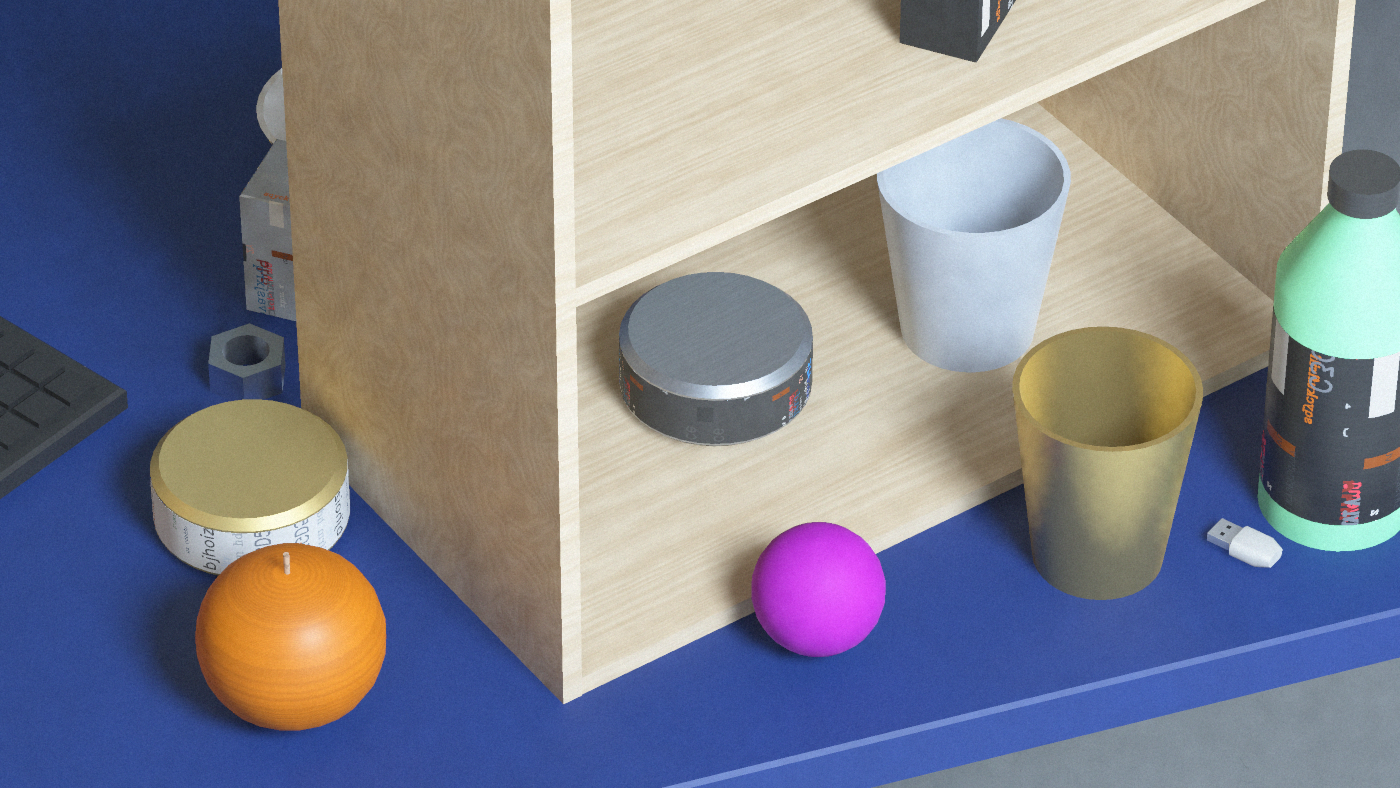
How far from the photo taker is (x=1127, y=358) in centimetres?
256.9

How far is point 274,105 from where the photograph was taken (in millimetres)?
2802

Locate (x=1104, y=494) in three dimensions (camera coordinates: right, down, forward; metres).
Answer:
(0.169, 0.042, 2.526)

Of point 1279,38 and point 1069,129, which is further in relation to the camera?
point 1069,129

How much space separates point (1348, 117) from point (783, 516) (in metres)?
1.467

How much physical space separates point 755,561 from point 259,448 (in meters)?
0.219

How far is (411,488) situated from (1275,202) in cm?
41.2

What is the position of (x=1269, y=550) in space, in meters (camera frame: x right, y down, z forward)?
(0.244, 0.067, 2.588)

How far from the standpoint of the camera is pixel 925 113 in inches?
97.28

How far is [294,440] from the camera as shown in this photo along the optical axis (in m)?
2.601

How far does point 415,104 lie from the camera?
2423mm

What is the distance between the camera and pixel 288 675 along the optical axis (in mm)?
2469

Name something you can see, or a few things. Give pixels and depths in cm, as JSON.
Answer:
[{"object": "ball", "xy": [818, 589], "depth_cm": 251.2}, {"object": "bottle", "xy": [1337, 367], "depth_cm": 253.3}]

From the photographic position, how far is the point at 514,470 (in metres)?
2.479

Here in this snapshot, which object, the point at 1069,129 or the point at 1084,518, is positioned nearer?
the point at 1084,518

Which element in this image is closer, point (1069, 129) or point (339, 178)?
point (339, 178)

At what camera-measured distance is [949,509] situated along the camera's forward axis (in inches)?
102.84

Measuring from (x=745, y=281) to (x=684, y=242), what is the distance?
10.17 inches
